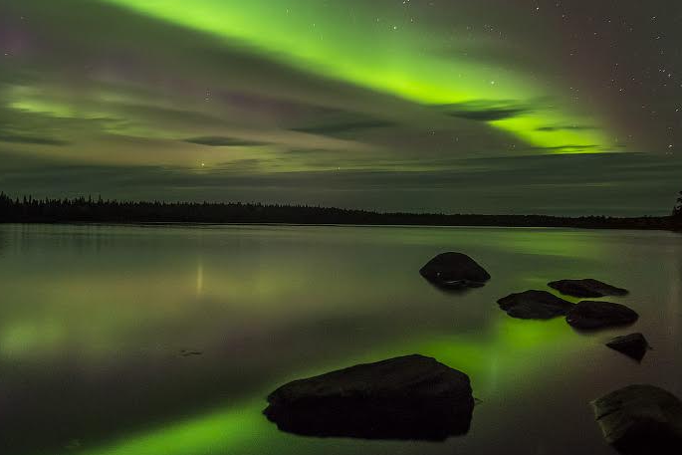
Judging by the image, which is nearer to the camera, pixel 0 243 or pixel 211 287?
pixel 211 287

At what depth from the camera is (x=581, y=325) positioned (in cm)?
1658

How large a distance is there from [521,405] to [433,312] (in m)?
9.95

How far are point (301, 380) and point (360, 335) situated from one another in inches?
299

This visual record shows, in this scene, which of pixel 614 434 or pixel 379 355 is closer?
pixel 614 434

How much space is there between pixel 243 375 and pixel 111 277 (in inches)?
833

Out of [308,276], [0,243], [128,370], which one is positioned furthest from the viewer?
[0,243]

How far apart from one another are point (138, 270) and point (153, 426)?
90.9 ft

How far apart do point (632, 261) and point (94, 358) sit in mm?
48021

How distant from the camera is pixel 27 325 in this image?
56.4ft

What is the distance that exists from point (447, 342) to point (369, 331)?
290 centimetres

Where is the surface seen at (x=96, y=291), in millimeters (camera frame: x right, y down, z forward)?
(-10530, 2729, 24872)

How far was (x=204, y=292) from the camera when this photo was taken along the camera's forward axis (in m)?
25.5

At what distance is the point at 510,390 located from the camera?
1072cm

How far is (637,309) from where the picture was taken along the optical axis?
21.4m

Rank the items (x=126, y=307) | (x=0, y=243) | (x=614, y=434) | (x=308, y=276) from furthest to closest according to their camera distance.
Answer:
(x=0, y=243) > (x=308, y=276) > (x=126, y=307) > (x=614, y=434)

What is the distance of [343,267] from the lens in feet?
130

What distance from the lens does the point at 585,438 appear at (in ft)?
27.3

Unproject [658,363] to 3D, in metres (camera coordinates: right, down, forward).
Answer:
(6.96, 2.98, 13.02)

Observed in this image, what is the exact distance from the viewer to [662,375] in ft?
39.5

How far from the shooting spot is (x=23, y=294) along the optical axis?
23671 millimetres

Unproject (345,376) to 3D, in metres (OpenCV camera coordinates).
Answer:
(0.07, 2.19, 8.68)

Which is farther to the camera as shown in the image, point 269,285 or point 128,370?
point 269,285
